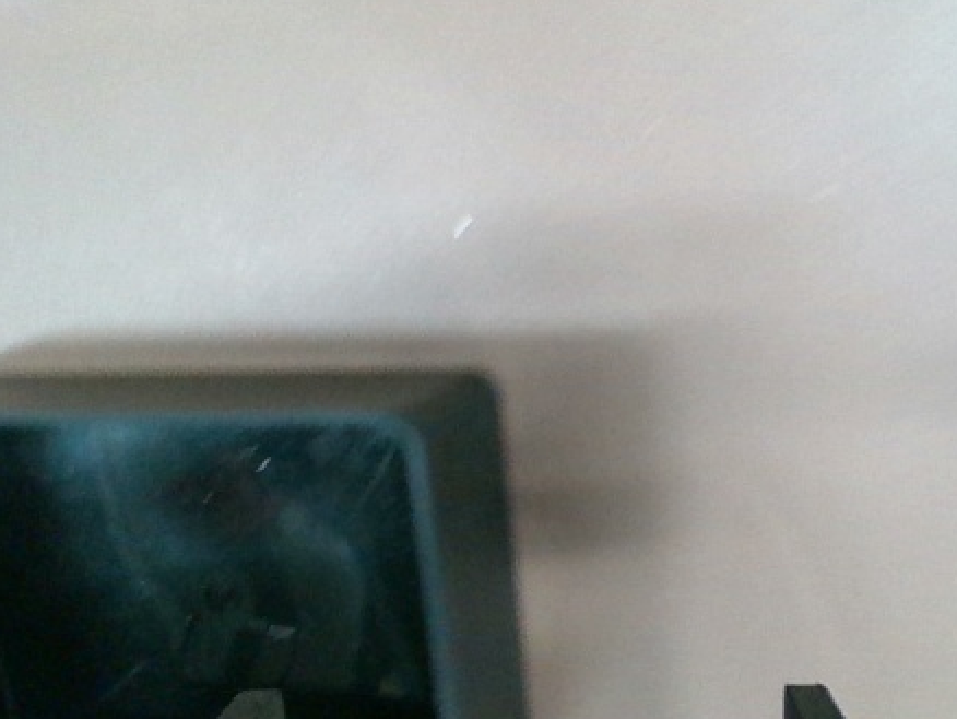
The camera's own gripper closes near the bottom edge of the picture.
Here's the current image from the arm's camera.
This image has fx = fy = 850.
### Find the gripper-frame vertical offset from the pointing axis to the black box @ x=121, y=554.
4.4 cm down

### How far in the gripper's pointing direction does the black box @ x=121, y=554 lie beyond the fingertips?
23.3 cm

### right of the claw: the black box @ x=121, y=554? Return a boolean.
false

